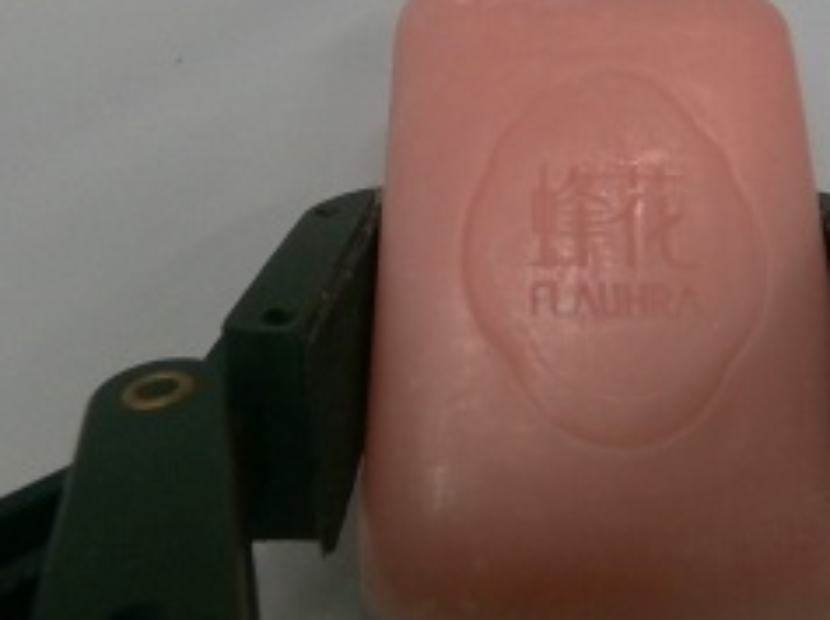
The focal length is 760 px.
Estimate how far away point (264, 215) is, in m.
0.113
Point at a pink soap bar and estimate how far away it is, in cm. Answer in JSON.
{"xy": [614, 467], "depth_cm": 7.1}
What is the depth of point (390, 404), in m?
0.075
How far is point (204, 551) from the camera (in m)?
0.049
